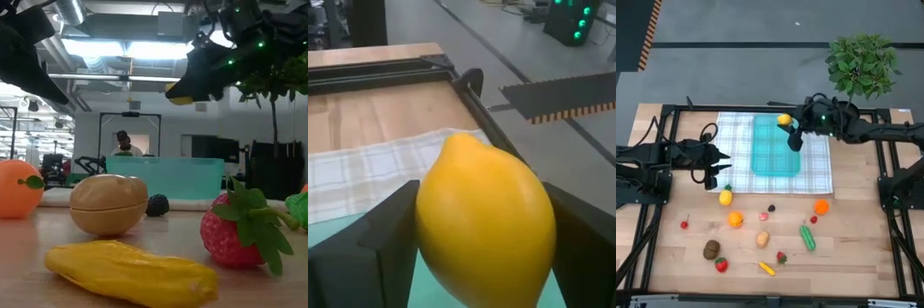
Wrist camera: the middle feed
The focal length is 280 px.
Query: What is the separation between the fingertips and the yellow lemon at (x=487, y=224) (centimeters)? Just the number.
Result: 3.6
